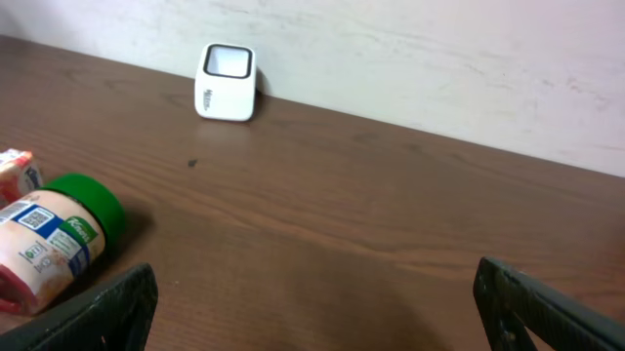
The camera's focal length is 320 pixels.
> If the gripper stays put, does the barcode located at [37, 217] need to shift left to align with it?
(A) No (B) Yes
(A)
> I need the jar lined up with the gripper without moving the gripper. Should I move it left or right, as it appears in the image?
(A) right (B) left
(A)
